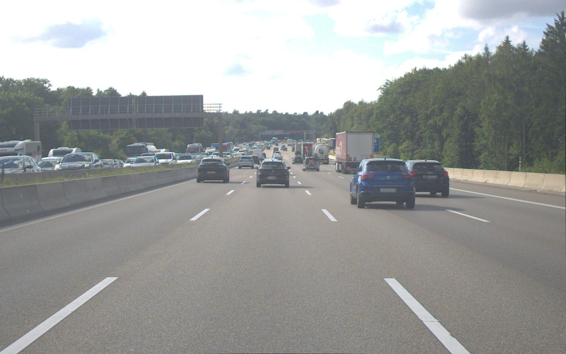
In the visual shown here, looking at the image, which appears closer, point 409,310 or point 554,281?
point 409,310

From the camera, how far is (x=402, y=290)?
1187 cm

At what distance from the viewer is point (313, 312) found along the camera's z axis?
33.2 feet

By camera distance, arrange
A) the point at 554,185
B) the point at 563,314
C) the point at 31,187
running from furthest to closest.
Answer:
the point at 554,185 → the point at 31,187 → the point at 563,314

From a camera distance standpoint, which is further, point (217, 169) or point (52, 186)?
point (217, 169)

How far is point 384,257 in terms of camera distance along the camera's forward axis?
15792 millimetres

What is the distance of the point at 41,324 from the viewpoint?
9247mm

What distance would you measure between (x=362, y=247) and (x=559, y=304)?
6885 millimetres

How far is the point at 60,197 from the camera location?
29071 millimetres

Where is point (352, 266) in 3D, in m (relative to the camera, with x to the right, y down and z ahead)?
(1.02, 1.32, 14.48)

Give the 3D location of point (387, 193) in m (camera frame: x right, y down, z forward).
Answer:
(3.10, 0.58, 29.50)

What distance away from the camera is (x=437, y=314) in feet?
33.0

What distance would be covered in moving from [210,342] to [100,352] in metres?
0.98

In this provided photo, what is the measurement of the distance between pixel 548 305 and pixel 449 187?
28507 millimetres

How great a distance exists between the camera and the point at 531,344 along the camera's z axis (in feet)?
27.4

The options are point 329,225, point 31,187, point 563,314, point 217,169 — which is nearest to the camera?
point 563,314

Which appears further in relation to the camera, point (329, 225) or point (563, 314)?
point (329, 225)

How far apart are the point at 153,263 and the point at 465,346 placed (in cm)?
733

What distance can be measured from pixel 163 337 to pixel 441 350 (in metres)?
2.35

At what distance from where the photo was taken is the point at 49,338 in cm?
850

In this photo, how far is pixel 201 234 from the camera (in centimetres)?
2033

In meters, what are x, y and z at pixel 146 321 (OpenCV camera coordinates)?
(-1.27, 1.39, 9.55)

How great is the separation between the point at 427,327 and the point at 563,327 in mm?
1227
